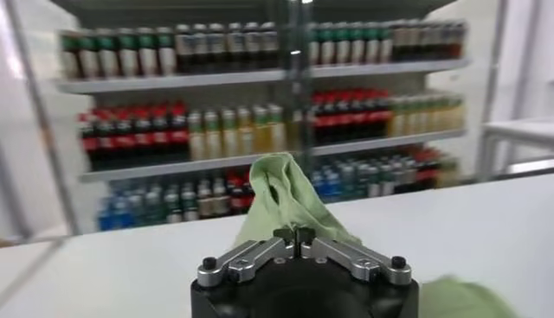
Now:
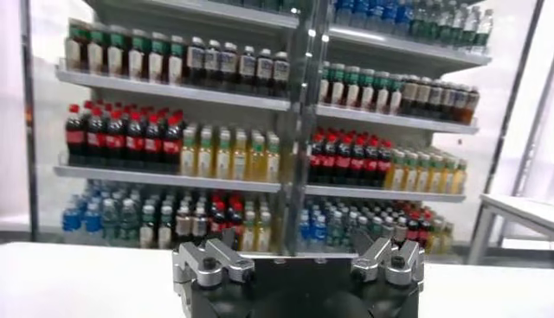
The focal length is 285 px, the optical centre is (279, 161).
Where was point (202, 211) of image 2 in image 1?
[220, 190]
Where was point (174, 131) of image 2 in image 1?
[180, 120]
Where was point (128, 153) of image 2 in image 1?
[141, 149]
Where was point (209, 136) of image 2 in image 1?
[213, 119]
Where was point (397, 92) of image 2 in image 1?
[387, 39]
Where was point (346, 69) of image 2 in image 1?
[334, 27]
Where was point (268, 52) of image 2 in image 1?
[254, 25]
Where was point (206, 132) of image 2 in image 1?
[210, 115]
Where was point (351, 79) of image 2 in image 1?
[340, 36]
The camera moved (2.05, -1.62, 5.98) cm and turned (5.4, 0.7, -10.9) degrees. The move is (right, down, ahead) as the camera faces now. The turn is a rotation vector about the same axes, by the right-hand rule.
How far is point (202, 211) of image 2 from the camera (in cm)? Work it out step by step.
In image 1: (220, 190)
Lens distortion: small
Without the rotation = (220, 190) rotated by (-5.4, -0.7, 10.9) degrees = (209, 205)
Shift in x = 209 - 202 = 7 px, too small to triangulate
Depth by eye ~ 123.4 cm
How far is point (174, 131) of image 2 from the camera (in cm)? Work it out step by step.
In image 1: (180, 120)
Lens distortion: small
Without the rotation = (180, 120) rotated by (-5.4, -0.7, 10.9) degrees = (184, 129)
Shift in x = 184 - 174 = 10 px
Pixels from centre = 184 - 279 = -95 px
Depth = (focal length * move right - pixels from centre * move ahead) / shift = (285 * 2.05 - (-95) * 5.98) / 10 = (584.25 - (-568.1)) / 10 = 1152.35 / 10 = 115.2 cm
